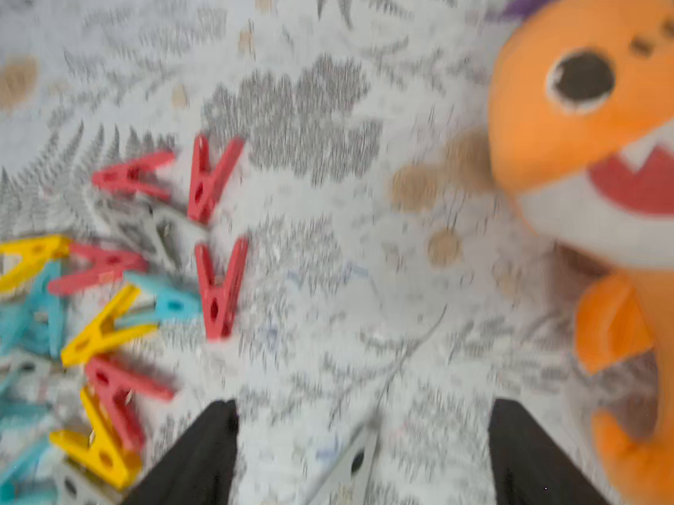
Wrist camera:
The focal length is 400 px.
Query: If the orange plush toy at (664, 146) and the single grey clothespin at (347, 461) swapped places, which way would the single grey clothespin at (347, 461) have to move across the image, right or left?
Result: right
Query: To push the orange plush toy at (664, 146) toward the single grey clothespin at (347, 461), which side of the orange plush toy at (664, 146) does my hand go on, left or right, from the camera's view?
Result: right
